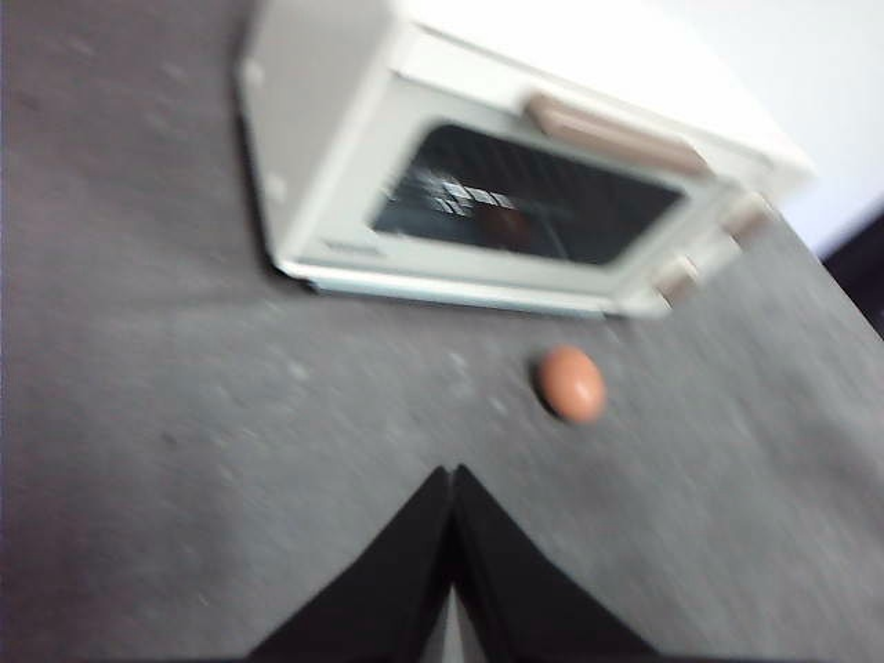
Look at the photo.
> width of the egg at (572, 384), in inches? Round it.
2 inches
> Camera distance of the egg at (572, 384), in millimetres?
467 millimetres
